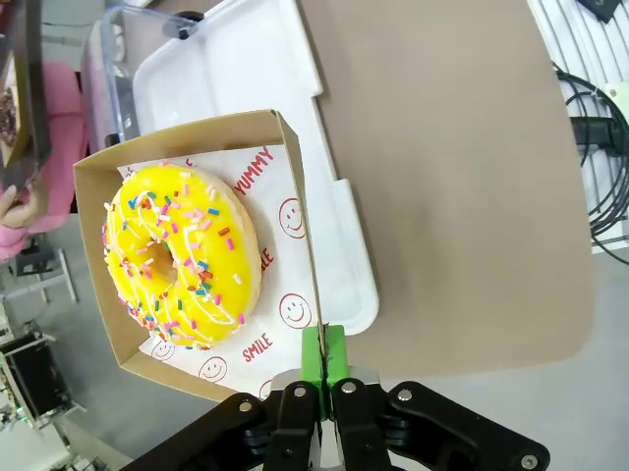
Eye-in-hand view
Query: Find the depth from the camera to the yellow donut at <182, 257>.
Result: 0.145 meters
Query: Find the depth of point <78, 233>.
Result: 2.372 meters
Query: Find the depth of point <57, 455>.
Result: 4.107 meters
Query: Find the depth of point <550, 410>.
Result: 0.965 meters
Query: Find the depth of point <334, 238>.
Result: 0.414 meters
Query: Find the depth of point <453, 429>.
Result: 0.080 meters
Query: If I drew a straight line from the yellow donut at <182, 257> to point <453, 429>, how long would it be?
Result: 0.121 meters
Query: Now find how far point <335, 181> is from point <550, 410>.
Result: 1.213 meters
